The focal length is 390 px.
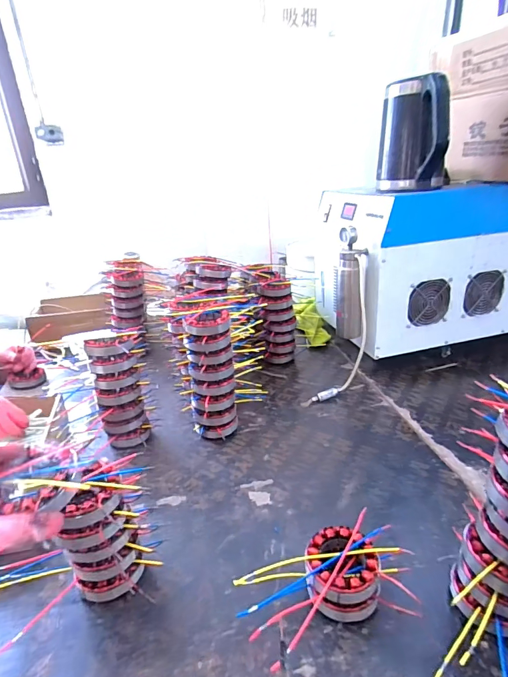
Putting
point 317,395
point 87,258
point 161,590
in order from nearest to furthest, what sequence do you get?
point 161,590, point 317,395, point 87,258

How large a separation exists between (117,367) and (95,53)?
5.033ft

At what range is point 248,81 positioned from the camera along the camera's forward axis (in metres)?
1.597

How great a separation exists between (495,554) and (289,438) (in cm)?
40.9

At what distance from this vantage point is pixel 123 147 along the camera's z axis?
174.2cm

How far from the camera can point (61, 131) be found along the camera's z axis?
66.26 inches

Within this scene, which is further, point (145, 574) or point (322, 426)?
point (322, 426)

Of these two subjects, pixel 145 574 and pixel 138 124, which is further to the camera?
pixel 138 124

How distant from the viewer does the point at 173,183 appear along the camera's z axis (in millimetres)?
1799

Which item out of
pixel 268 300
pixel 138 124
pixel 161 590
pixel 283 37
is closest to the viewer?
pixel 161 590

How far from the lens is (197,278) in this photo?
3.118 ft

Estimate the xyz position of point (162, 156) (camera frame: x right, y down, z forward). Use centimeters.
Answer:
(-41.2, -81.7, 175.7)

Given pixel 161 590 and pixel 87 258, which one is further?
pixel 87 258

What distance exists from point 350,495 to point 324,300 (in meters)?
0.657

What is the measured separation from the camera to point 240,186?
67.91 inches

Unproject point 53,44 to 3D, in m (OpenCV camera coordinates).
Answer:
(-0.783, -1.147, 1.527)

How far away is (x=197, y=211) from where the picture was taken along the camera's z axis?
1.817m

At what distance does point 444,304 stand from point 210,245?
1.158m

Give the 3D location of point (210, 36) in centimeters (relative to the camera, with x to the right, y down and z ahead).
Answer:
(-17.4, -120.9, 156.6)

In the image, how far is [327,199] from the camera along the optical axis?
108.4 centimetres

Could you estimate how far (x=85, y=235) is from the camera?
1888mm

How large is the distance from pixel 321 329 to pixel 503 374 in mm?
479

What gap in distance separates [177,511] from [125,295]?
0.634 meters
